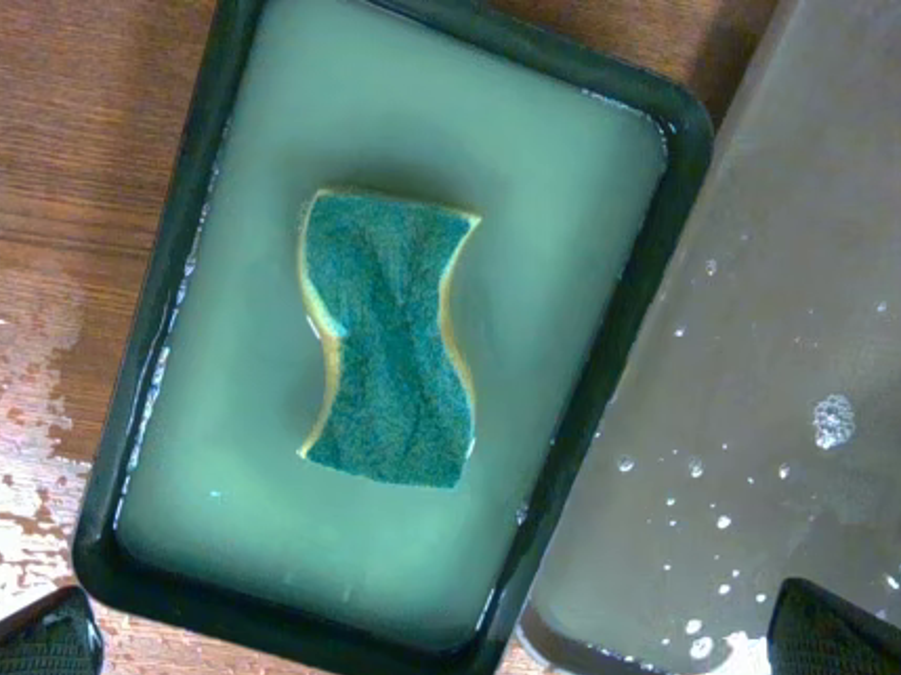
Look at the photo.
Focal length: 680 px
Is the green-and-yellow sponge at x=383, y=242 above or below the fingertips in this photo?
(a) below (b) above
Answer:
(b) above
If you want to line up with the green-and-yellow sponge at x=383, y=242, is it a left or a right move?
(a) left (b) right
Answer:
(a) left
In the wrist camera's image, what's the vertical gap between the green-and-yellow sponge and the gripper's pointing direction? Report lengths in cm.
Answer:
0.3 cm up
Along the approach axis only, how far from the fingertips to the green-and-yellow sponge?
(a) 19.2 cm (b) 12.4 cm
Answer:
(a) 19.2 cm
